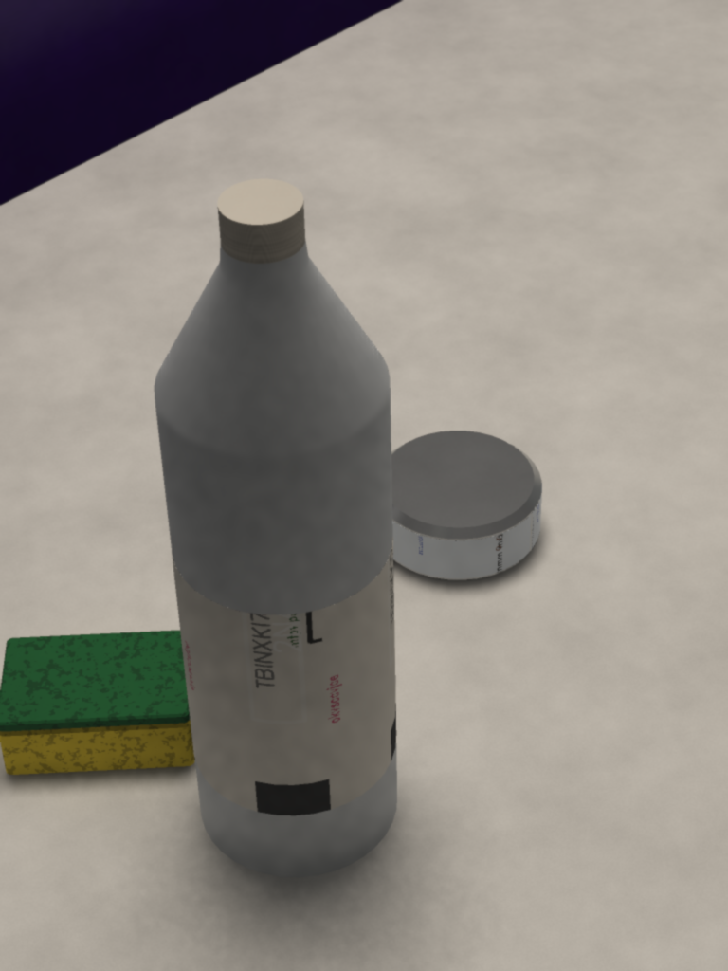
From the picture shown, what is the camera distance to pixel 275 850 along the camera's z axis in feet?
2.803

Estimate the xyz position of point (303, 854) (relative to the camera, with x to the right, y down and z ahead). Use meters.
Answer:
(-0.026, 0.157, 0.855)

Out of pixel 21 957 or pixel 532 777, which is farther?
pixel 532 777

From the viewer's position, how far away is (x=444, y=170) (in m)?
1.310

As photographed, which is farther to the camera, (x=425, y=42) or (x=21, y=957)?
(x=425, y=42)

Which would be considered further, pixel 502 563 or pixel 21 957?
pixel 502 563

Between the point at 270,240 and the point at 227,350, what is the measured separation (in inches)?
1.74

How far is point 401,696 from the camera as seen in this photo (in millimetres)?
946

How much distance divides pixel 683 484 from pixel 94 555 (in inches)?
12.22

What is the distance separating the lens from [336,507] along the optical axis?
0.740 meters

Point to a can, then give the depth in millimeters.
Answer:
[464,504], 998 millimeters

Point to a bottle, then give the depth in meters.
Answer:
[282, 549], 0.744 meters

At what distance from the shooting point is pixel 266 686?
790mm

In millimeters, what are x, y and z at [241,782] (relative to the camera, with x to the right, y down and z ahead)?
(-51, 123, 833)

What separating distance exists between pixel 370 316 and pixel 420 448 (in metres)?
0.175

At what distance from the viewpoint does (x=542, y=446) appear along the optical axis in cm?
108.8

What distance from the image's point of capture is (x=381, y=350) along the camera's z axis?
115.9 cm

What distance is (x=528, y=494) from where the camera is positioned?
100.3 centimetres

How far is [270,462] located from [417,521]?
280mm
